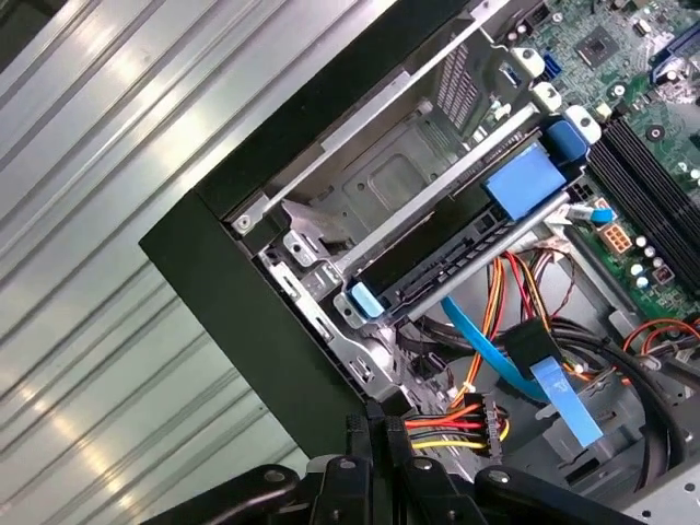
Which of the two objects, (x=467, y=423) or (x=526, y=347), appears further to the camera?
(x=467, y=423)

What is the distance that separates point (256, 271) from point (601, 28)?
0.29m

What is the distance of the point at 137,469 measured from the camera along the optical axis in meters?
0.39

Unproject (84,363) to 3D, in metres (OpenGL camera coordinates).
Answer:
(-0.241, -0.087, -0.389)

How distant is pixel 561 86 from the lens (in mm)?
300

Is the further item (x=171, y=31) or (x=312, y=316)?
(x=171, y=31)

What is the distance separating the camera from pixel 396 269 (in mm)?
190

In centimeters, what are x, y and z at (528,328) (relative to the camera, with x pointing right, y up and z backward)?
(5.6, -1.9, -13.6)

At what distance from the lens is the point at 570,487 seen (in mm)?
322

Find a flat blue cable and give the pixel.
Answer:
[498,359]

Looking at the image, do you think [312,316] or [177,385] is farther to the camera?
[177,385]

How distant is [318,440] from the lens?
181 mm

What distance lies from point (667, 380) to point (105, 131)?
0.47 metres

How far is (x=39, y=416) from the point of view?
399 mm

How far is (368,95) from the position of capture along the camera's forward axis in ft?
0.56

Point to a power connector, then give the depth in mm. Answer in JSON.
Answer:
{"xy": [489, 420], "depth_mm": 171}

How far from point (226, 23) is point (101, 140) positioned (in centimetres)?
14.7

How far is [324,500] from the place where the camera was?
0.09m

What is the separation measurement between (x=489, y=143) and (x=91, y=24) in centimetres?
36.8
